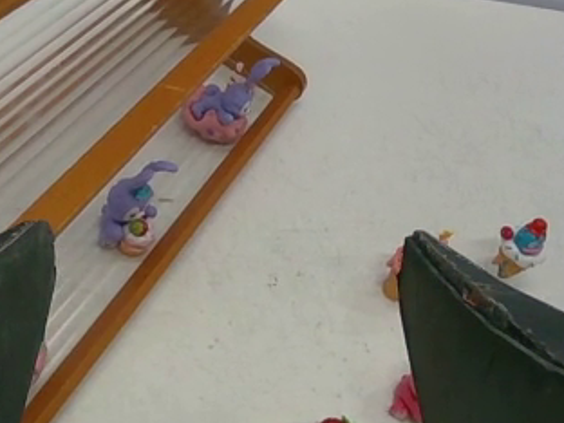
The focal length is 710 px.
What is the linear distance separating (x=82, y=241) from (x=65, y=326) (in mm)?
72

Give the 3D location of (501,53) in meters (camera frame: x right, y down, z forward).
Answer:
(0.286, -0.207, 0.927)

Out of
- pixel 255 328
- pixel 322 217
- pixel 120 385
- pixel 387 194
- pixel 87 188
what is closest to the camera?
pixel 87 188

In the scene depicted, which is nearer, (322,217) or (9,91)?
(9,91)

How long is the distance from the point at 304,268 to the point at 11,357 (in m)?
0.49

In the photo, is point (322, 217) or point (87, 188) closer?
point (87, 188)

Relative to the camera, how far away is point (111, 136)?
0.41 metres

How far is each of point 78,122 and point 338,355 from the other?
274mm

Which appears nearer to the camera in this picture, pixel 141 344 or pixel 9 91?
pixel 9 91

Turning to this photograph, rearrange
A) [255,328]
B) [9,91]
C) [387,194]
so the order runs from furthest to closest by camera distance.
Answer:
1. [387,194]
2. [255,328]
3. [9,91]

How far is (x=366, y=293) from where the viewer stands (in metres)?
0.61

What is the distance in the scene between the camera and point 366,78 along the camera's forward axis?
0.79 m

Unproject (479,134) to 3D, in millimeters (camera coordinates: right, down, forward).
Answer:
(221, -87, 805)

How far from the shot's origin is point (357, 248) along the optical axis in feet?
2.10

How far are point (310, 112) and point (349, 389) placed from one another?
290 millimetres

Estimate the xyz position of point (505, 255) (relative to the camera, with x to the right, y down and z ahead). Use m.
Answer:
(0.200, 0.039, 0.651)

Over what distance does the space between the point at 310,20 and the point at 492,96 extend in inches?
9.47

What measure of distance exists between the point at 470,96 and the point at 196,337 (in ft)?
1.58

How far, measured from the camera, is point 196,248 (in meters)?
0.57

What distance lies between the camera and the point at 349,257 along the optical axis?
0.63m

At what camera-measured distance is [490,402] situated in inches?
3.76

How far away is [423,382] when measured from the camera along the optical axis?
13.0 cm

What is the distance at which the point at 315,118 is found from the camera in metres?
0.72
